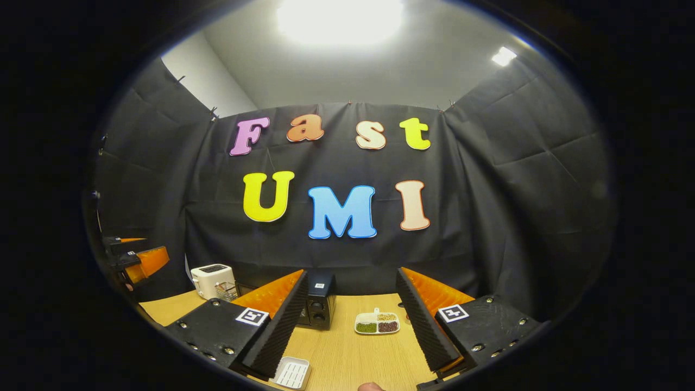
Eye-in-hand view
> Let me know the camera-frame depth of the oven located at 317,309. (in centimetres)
42 centimetres
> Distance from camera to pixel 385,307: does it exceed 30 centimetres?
yes
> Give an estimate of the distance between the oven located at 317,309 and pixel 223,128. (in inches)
58 inches
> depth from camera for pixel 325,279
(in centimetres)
57 centimetres
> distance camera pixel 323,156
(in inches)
37 inches
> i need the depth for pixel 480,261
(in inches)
27 inches
